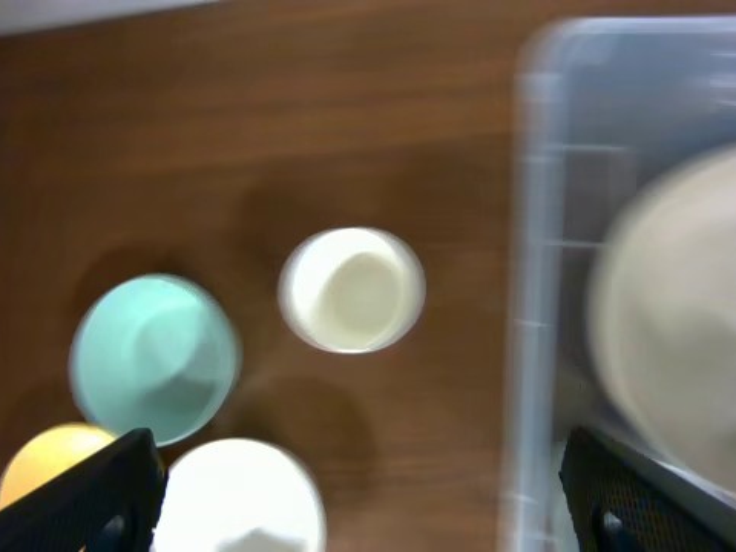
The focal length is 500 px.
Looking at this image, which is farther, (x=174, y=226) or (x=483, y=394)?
(x=174, y=226)

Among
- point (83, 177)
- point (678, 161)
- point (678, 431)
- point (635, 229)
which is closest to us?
point (635, 229)

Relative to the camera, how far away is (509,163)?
0.38 metres

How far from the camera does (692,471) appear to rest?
0.29 m

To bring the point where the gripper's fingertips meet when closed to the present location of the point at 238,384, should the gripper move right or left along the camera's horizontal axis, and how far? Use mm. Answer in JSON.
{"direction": "left", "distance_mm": 102}

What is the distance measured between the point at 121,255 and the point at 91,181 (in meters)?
0.07

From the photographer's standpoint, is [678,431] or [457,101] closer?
[678,431]

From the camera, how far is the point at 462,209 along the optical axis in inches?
15.08

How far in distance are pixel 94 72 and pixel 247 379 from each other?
309mm

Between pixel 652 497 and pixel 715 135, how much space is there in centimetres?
32.4

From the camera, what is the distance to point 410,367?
375 millimetres

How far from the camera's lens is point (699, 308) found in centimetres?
33.5

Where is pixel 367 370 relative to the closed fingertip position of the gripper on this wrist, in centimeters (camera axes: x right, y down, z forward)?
(0.0, 3.8, 28.4)

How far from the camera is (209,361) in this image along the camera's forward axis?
39.4cm

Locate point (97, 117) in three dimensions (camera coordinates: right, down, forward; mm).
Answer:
(-240, -141, 439)

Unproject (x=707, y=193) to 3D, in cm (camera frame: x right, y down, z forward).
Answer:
(20.3, -4.9, 29.4)

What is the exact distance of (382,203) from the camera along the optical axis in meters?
0.39

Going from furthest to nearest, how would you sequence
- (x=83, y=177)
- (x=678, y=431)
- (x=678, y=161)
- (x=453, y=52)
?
(x=83, y=177), (x=453, y=52), (x=678, y=161), (x=678, y=431)

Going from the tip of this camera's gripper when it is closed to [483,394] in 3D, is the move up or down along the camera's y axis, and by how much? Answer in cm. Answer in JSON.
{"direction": "down", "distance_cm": 5.3}

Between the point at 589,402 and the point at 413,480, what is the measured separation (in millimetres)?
139

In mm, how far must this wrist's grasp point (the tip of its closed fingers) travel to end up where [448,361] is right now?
284

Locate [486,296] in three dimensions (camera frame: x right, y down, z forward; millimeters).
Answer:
(89, 15, 373)

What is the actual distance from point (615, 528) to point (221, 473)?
0.34m

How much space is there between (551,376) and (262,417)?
0.22m

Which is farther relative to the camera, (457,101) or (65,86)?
(65,86)

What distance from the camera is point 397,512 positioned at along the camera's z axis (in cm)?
36.4

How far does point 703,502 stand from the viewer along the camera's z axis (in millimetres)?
64
